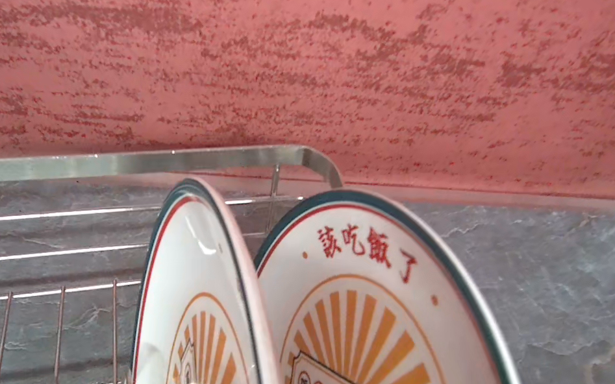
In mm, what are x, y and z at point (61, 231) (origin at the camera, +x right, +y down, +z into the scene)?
(-182, 28, 311)

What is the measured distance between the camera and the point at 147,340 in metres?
0.194

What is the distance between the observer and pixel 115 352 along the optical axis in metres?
0.262

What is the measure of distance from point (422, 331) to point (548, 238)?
0.316 metres

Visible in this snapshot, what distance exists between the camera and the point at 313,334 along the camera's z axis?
0.205 meters

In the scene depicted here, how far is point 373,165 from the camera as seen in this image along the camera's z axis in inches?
16.38

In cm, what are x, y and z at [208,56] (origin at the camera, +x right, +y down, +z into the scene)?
(-7.1, -8.7, 30.9)

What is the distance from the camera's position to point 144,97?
12.90 inches

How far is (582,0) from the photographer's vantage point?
0.319m

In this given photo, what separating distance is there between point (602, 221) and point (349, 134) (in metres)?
0.268

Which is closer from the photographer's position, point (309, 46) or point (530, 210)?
point (309, 46)

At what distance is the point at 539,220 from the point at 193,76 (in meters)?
0.334

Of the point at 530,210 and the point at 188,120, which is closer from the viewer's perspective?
the point at 188,120

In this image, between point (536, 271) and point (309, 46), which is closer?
point (309, 46)

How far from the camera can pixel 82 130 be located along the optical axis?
34.3cm

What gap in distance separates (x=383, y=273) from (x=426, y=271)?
1.01 inches

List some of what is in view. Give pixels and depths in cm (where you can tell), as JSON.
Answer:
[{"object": "wire dish rack", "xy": [138, 159]}, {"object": "plate", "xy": [199, 357], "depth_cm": 15.1}]

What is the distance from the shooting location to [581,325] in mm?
359
